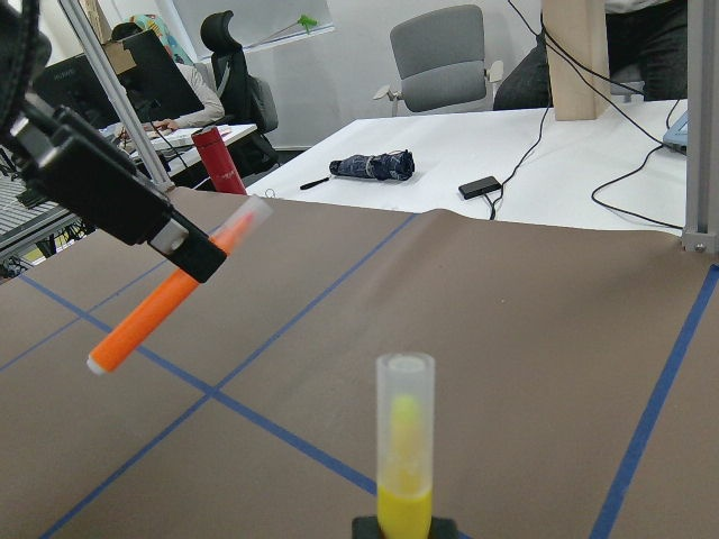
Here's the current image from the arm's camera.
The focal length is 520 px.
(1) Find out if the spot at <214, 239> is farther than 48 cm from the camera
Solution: No.
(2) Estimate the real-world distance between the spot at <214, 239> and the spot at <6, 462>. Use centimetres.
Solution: Best guess: 49.7 cm.
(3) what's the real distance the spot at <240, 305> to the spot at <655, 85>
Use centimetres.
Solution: Around 112.5 cm, point to point.
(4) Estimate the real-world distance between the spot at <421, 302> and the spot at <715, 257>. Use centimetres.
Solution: The distance is about 29.5 cm.
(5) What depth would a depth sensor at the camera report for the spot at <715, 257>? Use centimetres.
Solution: The depth is 50.5 cm.
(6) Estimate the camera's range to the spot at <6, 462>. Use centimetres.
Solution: That's 58.7 cm.
